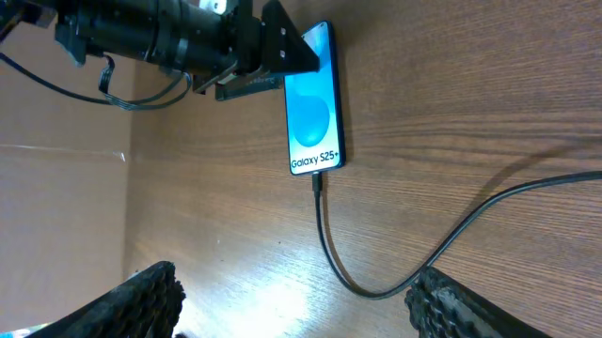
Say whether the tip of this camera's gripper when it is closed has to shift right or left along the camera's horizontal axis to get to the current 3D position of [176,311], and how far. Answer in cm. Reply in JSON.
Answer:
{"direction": "left", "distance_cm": 3.7}

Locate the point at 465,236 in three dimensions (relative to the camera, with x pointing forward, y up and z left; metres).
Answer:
(0.226, -0.051, -0.124)

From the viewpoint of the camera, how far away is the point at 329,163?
313 millimetres

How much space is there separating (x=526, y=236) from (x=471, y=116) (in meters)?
0.09

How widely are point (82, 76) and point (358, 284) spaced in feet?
2.63

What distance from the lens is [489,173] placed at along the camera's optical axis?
216 mm

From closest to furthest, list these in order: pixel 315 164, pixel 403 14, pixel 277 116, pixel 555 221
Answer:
pixel 555 221 → pixel 403 14 → pixel 315 164 → pixel 277 116

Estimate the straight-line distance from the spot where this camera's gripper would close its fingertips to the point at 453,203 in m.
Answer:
0.18

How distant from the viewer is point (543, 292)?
0.19 metres

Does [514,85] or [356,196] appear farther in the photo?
[356,196]

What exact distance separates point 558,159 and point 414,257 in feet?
0.40

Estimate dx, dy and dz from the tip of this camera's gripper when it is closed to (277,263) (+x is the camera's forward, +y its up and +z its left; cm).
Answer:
(27.7, -8.1, 2.5)

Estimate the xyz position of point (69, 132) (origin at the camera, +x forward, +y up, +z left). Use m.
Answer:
(0.720, 0.084, 0.545)

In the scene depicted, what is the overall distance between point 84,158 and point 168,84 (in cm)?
31.4

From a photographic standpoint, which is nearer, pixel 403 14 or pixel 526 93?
pixel 526 93

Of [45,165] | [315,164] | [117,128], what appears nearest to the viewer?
[315,164]

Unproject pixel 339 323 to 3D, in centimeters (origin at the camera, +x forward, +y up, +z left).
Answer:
(30.3, -15.5, -4.1)

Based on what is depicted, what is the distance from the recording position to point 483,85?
222mm

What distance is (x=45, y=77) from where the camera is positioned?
2.255 ft

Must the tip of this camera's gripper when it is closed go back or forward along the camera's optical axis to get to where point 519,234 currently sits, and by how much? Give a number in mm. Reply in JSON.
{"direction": "forward", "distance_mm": 107}

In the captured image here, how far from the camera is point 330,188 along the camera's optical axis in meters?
0.32

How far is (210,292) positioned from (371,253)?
31.0cm

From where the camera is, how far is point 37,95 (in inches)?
26.69

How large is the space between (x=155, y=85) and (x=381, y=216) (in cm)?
62.7

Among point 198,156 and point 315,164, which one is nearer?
point 315,164

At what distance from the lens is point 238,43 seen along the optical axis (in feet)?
0.82

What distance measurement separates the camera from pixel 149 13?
22.5 centimetres
